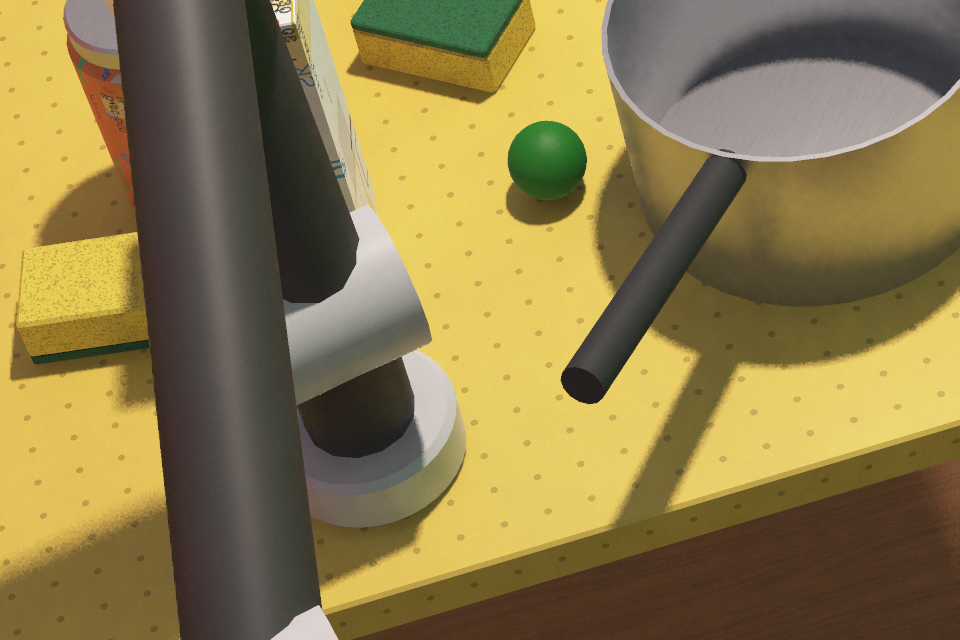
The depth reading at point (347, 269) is 1.45 m.
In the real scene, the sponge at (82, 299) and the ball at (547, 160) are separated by 0.26 m, point to point.
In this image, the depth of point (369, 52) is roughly 1.74 m.
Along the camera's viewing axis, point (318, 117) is 1.54 m out.
